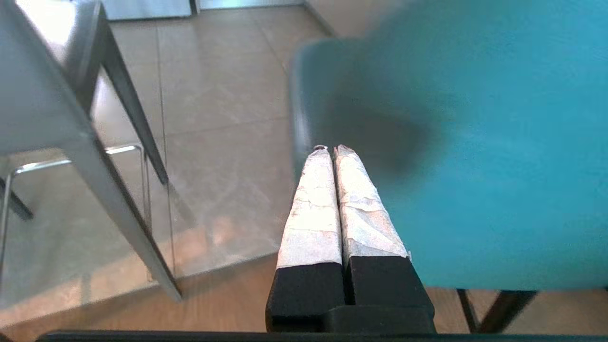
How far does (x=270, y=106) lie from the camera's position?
1.435 meters

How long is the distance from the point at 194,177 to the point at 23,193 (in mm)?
536

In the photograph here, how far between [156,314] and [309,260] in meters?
0.862

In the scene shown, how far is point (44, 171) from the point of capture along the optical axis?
1051 millimetres

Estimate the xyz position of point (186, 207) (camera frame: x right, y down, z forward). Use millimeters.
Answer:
(-390, 104, 1011)

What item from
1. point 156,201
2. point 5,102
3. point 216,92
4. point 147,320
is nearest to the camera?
point 5,102

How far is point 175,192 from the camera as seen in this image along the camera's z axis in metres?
1.050

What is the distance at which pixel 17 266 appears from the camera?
2.719ft

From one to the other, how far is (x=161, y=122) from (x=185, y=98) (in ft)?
0.629

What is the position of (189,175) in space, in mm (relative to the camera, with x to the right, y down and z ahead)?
(-417, -2, 1109)

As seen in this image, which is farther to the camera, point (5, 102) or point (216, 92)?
point (216, 92)

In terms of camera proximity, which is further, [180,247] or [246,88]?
[246,88]

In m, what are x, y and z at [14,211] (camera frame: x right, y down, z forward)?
(-0.857, 0.104, 0.891)

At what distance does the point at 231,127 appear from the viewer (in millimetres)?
1311

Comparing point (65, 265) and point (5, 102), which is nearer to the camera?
point (5, 102)

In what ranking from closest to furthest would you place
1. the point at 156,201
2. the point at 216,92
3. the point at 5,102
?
the point at 5,102 < the point at 156,201 < the point at 216,92

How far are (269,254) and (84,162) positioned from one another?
587mm

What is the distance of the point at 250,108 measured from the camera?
1411mm

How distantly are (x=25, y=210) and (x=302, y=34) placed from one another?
1.673 meters

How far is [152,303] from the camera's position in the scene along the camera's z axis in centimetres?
79.9

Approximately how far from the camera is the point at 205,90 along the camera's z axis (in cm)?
148.0

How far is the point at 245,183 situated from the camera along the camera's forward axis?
1.104 meters

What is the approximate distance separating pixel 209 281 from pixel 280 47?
1448 mm
